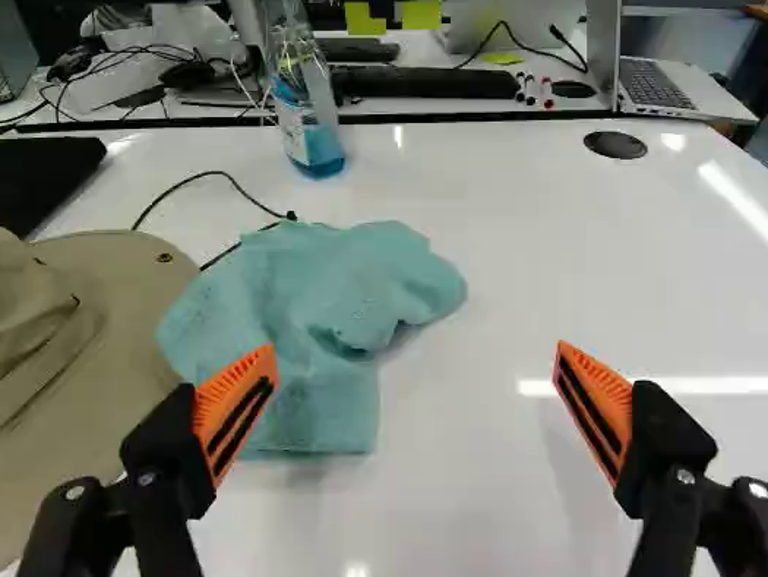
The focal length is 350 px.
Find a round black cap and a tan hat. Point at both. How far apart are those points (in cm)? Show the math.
Round black cap: pixel (616, 147), depth ≈ 52.3 cm
Tan hat: pixel (107, 328), depth ≈ 26.5 cm
Difference in the image plane ≈ 58.9 cm
Depth difference = 52.3 - 26.5 = 25.8 cm
Distance = √(difference in the image plane² + depth difference²) = √(58.9² + 25.8²) = 64.3 cm
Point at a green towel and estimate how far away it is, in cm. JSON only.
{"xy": [319, 317], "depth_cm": 23.9}
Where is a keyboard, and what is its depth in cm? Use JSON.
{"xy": [427, 82], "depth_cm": 63.8}
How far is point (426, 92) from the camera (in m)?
0.646
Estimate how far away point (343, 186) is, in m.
0.444
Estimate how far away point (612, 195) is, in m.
0.434
